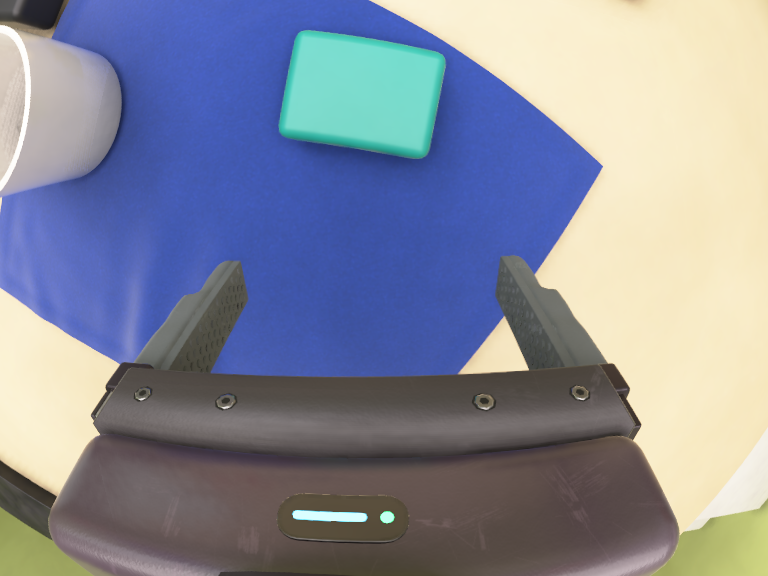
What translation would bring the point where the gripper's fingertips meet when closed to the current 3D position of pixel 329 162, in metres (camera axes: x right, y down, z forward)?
(-0.028, -0.074, 0.067)

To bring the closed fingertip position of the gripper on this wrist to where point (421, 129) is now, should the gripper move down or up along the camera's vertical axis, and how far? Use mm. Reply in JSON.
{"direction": "up", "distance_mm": 76}

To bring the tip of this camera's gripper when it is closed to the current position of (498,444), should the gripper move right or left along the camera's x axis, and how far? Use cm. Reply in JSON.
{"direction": "right", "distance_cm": 2.6}

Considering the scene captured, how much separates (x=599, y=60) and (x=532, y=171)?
0.106 metres

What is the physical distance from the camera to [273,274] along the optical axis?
25.2 centimetres

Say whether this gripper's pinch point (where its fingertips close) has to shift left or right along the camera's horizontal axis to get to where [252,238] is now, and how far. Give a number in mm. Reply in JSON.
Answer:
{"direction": "left", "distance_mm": 80}

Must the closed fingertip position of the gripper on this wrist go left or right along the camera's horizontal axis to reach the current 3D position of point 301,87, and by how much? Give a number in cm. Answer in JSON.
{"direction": "left", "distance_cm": 3.5}

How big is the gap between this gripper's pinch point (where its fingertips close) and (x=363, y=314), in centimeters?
10.5

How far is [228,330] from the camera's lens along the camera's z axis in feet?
0.471

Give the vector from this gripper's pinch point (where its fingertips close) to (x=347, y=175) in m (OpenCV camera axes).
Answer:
(-0.017, -0.066, 0.070)

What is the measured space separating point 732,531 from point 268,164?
70.46 inches

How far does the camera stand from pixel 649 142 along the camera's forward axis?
0.781 ft

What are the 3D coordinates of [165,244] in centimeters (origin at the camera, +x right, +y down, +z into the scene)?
(-15.1, -3.0, 23.7)

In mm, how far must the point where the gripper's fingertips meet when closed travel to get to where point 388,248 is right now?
91

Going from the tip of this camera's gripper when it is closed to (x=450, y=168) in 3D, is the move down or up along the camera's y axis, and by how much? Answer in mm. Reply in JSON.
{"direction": "up", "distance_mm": 72}

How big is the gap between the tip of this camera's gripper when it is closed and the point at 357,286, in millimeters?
96

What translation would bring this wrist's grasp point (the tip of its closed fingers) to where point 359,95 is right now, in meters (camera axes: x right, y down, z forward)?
(-0.006, -0.092, 0.013)

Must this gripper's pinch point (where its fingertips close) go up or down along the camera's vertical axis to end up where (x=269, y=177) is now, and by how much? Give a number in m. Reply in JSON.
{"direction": "up", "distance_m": 0.066}

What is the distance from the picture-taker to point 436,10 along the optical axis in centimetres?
20.3

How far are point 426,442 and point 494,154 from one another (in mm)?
216
